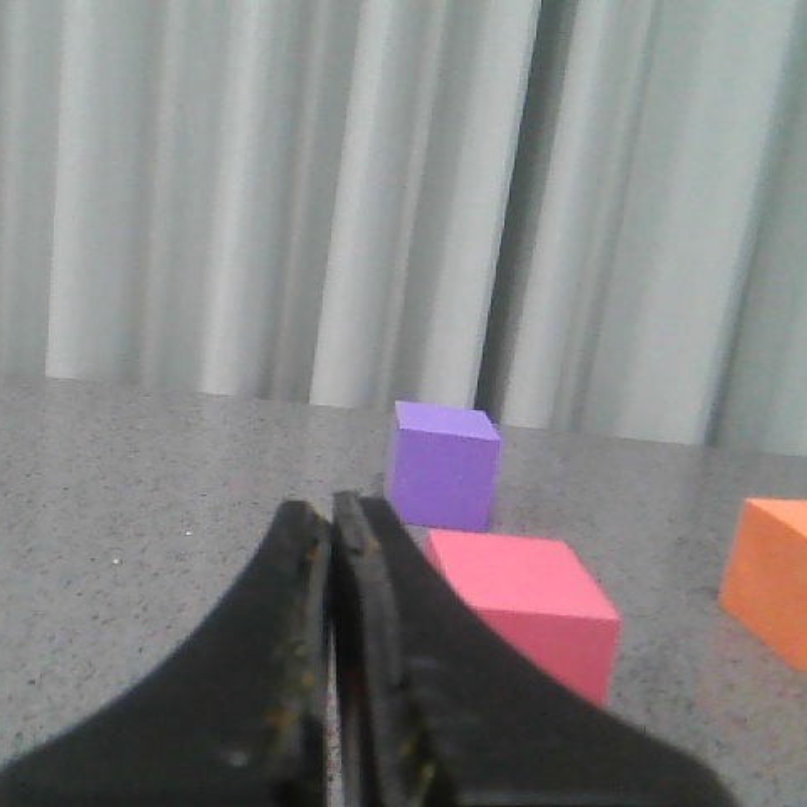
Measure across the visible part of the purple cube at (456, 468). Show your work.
True size ≈ 6.4 cm
Opposite edges: (389, 460), (494, 473)
Apparent size = √((494 − 389)² + (473 − 460)²) = 106 px
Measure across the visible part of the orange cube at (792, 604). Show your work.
True size ≈ 8.3 cm
Opposite edges: (792, 500), (792, 666)
Apparent size = 666 − 500 = 166 px
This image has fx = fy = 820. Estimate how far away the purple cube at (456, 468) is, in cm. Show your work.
Depth = focal length × true size ÷ apparent size = 820 × 6.4 ÷ 106 = 49.5 cm
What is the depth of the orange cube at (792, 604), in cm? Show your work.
Depth = focal length × true size ÷ apparent size = 820 × 8.3 ÷ 166 = 41.0 cm
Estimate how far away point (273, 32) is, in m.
0.666
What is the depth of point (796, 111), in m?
0.718
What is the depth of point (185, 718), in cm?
6.4
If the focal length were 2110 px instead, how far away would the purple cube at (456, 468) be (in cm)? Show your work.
Depth = focal length × true size ÷ apparent size = 2110 × 6.4 ÷ 106 = 127.4 cm
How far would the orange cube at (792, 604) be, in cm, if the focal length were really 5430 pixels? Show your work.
Depth = focal length × true size ÷ apparent size = 5430 × 8.3 ÷ 166 = 271.5 cm
